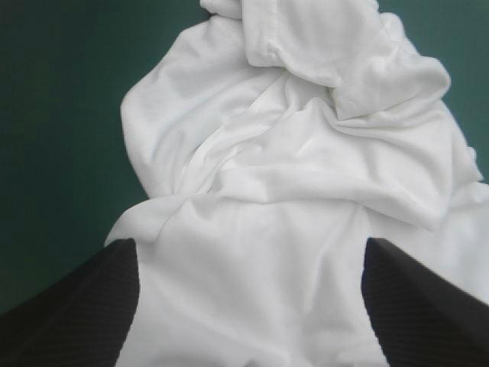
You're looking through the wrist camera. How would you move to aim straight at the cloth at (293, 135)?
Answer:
right 0.032 metres, then up 0.001 metres
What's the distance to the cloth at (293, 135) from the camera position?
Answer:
0.260 metres
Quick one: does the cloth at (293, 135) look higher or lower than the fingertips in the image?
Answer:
higher
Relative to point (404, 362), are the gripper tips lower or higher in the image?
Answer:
higher
